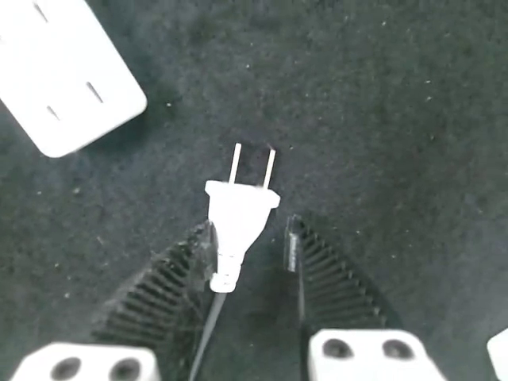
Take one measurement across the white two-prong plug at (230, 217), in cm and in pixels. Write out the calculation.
True size ≈ 2.0 cm
Opposite edges: (208, 219), (268, 216)
Size in pixels = sqrt((268 - 208)^2 + (219 - 216)^2) = 60 px
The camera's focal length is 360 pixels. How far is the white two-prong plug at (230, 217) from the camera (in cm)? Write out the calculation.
Depth = focal length * true size / size in pixels = 360 * 2.0 / 60 = 12.0 cm
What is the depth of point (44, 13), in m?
0.086
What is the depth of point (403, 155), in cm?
13.3
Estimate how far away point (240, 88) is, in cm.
11.7
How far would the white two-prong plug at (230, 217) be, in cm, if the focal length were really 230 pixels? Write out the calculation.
Depth = focal length * true size / size in pixels = 230 * 2.0 / 60 = 7.7 cm
